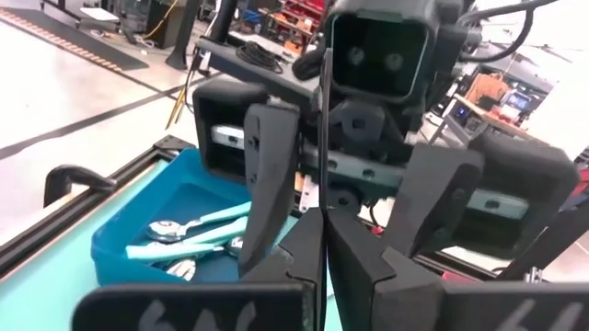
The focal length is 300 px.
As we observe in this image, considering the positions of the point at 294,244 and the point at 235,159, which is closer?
the point at 294,244

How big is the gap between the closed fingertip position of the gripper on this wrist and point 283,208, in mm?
29

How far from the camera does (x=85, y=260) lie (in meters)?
0.336

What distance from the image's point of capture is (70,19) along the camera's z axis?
3188 millimetres

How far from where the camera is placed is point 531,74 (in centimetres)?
363.5

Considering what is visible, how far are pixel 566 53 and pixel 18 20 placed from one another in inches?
227.93

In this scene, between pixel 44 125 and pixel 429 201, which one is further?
pixel 44 125

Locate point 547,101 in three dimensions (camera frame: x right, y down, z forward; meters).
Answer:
(2.906, -0.779, 3.427)

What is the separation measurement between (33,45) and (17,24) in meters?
0.454

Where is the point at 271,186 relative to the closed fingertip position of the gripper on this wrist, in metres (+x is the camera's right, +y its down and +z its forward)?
(-0.021, -0.011, 0.018)

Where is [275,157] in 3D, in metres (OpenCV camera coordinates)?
(-0.010, -0.005, 0.137)

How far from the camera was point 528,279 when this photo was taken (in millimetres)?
553

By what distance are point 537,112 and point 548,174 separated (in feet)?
14.272

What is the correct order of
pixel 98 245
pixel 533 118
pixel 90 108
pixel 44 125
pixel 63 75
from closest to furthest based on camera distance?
pixel 98 245, pixel 44 125, pixel 90 108, pixel 63 75, pixel 533 118

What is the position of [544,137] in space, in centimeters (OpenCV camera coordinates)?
(278.4, -35.0, 332.0)

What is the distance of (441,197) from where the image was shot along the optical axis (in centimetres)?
12.2

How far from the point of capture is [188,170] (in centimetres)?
51.4

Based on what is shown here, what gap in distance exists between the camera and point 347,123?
152 mm

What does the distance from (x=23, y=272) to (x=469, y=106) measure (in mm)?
3940

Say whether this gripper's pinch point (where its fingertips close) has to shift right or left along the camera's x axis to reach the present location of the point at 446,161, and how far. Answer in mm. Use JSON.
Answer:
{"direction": "right", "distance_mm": 53}

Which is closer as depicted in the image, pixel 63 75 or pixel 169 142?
pixel 169 142

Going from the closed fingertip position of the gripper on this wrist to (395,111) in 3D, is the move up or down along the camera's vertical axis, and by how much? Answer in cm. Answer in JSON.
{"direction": "up", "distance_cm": 4.8}

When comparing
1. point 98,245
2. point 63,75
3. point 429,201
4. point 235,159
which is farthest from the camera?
point 63,75

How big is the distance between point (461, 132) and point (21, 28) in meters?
4.603

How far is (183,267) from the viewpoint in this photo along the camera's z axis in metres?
0.361

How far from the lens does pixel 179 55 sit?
3.324 meters

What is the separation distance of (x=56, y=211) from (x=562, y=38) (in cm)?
508.3
